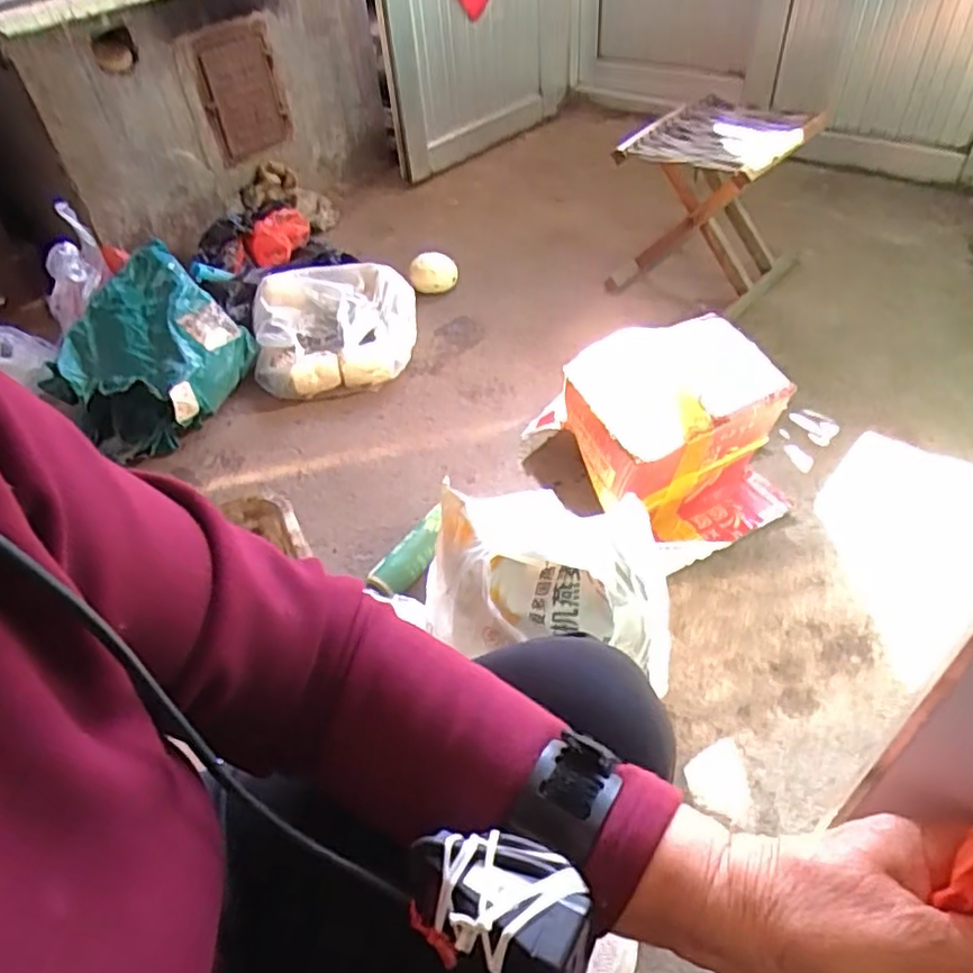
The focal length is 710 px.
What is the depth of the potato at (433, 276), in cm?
155.0
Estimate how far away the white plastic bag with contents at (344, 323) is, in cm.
137.3
